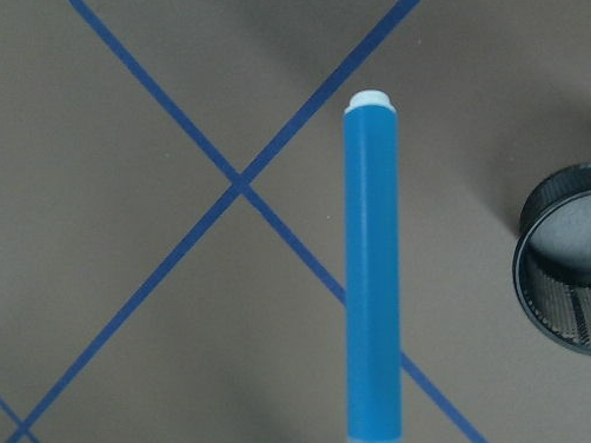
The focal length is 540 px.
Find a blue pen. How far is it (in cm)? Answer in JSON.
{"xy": [370, 125], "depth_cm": 14.8}
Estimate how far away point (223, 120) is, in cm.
41.9
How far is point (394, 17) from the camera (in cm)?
36.0
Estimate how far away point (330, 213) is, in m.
0.412
